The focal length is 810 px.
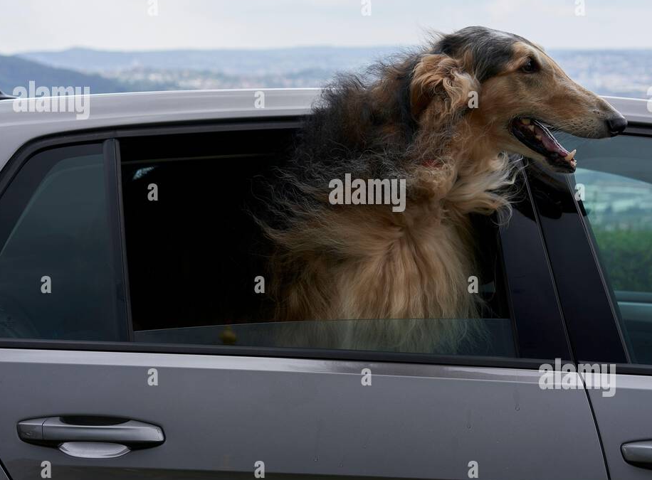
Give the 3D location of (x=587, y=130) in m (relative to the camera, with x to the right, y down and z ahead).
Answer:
(0.85, -0.36, 2.57)

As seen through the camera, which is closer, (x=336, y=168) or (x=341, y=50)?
(x=336, y=168)

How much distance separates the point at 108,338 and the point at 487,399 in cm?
103

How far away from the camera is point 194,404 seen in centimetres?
209

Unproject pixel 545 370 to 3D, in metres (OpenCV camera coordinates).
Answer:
(0.59, 0.35, 2.13)

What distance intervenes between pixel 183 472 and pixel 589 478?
1.04 m

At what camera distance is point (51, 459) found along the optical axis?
81.9 inches

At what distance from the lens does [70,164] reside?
7.68ft

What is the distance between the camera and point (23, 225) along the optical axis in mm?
2296

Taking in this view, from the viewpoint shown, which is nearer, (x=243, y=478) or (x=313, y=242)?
(x=243, y=478)

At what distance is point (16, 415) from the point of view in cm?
209

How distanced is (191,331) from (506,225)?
3.21ft

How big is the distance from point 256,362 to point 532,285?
802 mm

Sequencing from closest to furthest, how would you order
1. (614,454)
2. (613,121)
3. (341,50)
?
(614,454) → (613,121) → (341,50)

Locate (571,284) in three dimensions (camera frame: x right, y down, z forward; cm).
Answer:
(70, 12, 225)

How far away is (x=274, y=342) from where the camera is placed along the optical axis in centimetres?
235

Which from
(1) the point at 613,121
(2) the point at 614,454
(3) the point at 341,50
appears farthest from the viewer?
(3) the point at 341,50

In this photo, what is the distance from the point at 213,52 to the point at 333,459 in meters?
6.64

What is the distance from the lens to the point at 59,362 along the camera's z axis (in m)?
2.13

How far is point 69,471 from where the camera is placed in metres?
2.08

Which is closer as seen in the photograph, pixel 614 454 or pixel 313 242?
pixel 614 454

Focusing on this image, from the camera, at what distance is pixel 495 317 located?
236 cm

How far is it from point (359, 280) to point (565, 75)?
3.51 ft
